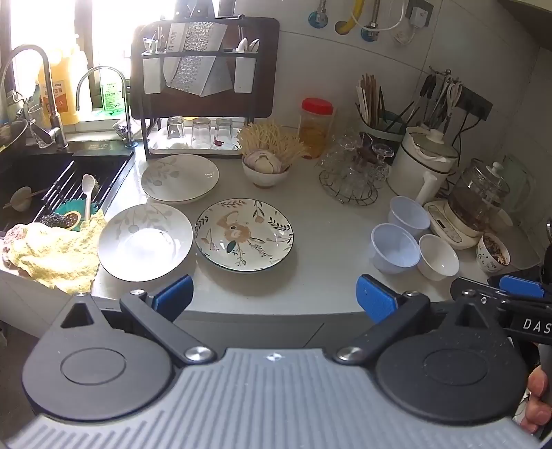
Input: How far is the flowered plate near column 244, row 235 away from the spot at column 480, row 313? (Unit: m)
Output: Approximately 0.451 metres.
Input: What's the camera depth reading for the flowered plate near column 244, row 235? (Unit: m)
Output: 0.498 metres or so.
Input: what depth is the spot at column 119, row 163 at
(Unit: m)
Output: It's 0.657 metres away.
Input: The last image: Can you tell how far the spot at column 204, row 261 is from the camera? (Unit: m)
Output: Close to 0.450 metres.
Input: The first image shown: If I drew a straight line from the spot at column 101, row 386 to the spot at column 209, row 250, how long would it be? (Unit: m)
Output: Estimated: 0.422 metres.
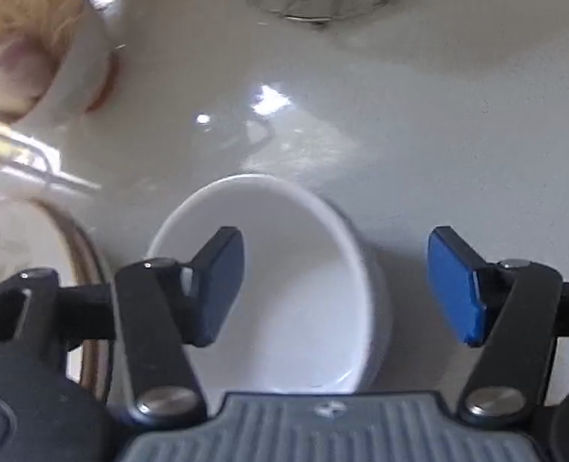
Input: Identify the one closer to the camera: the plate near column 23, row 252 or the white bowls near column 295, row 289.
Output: The white bowls, it seems.
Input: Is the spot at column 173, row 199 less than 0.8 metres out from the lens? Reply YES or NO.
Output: YES.
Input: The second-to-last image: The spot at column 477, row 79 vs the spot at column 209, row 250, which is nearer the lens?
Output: The spot at column 209, row 250 is closest.
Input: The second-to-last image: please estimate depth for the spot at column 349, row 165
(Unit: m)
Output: It's roughly 0.587 metres from the lens.
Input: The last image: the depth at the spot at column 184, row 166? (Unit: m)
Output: It's roughly 0.341 metres from the lens.
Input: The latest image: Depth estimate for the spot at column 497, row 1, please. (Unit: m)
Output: I'd estimate 0.244 metres.
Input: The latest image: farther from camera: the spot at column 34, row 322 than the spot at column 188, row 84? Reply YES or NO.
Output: NO.
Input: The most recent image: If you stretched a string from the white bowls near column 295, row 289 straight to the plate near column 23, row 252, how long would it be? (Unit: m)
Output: It comes to 0.215 metres.
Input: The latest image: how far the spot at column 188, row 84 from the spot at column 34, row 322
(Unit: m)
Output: 0.295 metres or so.
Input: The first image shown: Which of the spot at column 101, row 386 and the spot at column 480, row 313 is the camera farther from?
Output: The spot at column 480, row 313, it's more distant.
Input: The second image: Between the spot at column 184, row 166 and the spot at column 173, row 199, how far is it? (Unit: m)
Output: Estimated: 0.022 metres.
